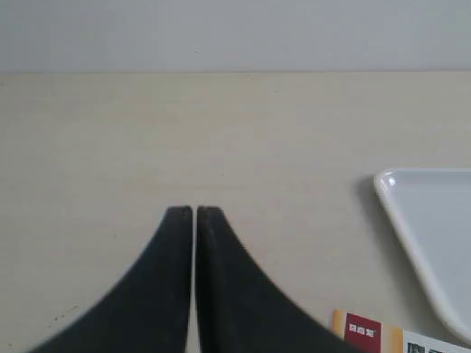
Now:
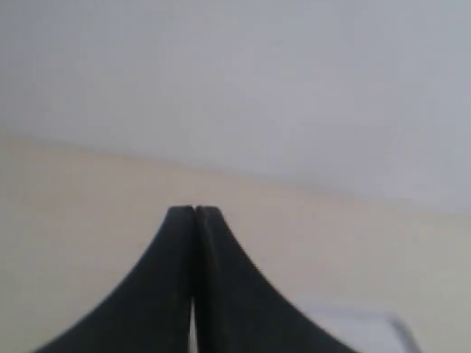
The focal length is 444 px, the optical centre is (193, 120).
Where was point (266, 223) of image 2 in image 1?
[415, 102]
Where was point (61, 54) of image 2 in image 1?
out of view
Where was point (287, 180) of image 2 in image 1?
[430, 63]
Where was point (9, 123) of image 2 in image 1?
[119, 62]
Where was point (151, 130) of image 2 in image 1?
[259, 37]
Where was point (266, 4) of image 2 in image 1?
out of view
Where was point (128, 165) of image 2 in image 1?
[243, 79]
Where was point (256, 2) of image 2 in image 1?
out of view
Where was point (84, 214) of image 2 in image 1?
[208, 120]
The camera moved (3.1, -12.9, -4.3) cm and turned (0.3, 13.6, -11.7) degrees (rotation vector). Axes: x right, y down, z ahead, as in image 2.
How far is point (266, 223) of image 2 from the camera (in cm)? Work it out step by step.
In image 1: (415, 102)
Lens distortion: small
With the camera's turn undone = (415, 102) rotated by (-0.3, -13.6, 11.7) degrees = (295, 137)
Disparity in y = 137 - 223 = -86 px
Pixels from centre = 137 - 120 = 17 px
Depth = (focal length * move down - pixels from centre * move ahead) / disparity = (444 * (-12.9) - 17 * (-4.3)) / (-86) = (-5727.6 - (-73.1)) / (-86) = -5654.5 / (-86) = 65.8 cm
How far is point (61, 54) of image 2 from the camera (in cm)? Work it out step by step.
In image 1: out of view, so can't triangulate
Depth by eye ≈ 63.2 cm
